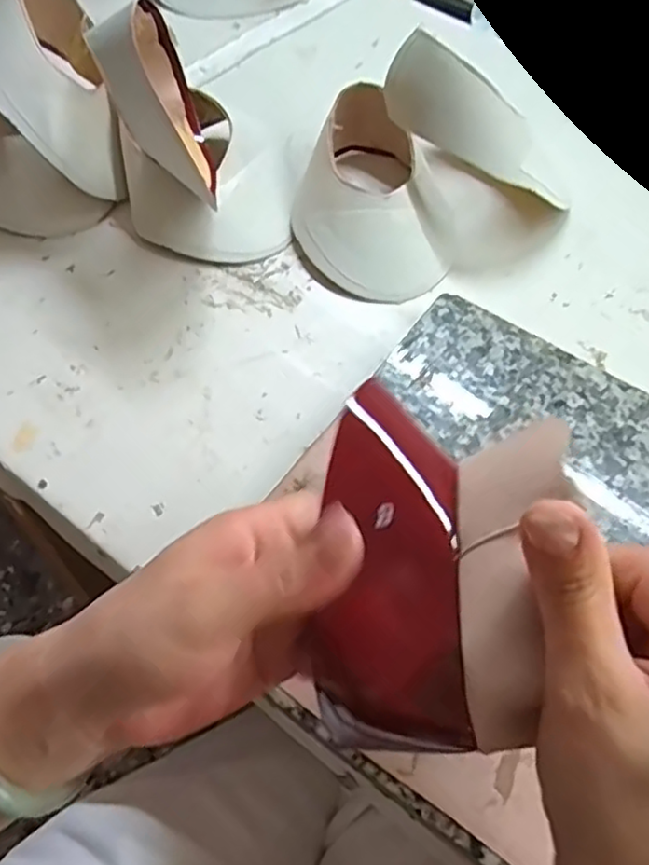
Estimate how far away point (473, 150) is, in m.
0.42
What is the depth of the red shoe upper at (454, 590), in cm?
23.1
